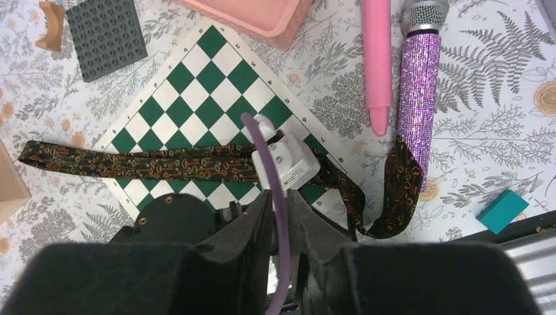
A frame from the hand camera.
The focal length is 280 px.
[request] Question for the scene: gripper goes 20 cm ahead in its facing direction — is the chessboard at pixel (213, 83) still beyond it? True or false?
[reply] true
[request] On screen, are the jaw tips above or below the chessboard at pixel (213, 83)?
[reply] below
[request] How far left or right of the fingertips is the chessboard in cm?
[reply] left by 10.1
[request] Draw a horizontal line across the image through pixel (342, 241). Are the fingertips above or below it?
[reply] above
